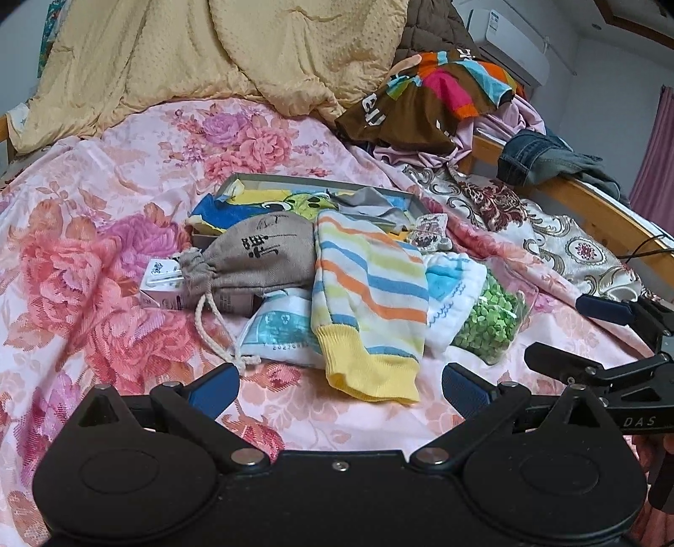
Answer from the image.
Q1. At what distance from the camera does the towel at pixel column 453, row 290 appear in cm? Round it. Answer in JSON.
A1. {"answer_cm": 28}

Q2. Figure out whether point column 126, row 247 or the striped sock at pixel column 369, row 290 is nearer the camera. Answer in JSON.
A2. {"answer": "striped sock at pixel column 369, row 290"}

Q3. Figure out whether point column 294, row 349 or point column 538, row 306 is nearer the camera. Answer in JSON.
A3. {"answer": "point column 294, row 349"}

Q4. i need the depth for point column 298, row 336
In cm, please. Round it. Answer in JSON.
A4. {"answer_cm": 23}

